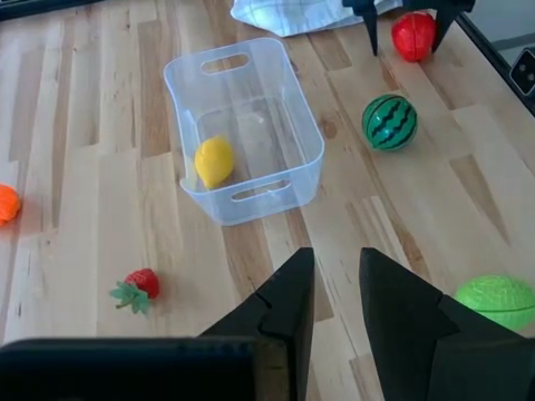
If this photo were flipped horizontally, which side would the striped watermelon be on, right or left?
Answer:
Left.
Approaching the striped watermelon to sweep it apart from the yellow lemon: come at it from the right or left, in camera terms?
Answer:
Left.
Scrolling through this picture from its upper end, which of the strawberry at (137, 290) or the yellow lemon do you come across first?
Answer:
The yellow lemon.
